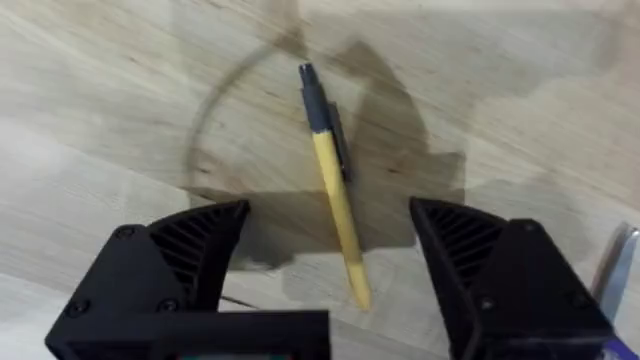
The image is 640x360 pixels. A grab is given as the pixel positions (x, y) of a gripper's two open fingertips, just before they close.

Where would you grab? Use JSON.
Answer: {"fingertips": [[310, 204], [374, 189]]}

